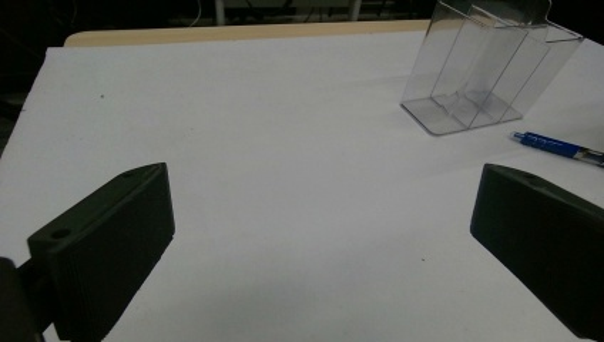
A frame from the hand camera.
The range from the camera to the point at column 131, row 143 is 24.4 centimetres.
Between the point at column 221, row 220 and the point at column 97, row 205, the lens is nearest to the point at column 97, row 205.
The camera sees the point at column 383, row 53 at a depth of 41.1 centimetres.
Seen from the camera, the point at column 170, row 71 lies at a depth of 32.4 centimetres.
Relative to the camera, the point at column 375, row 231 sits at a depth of 20.9 centimetres.
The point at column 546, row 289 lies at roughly 7.2 centimetres from the camera.
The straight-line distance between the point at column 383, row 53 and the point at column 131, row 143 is 32.6 centimetres.
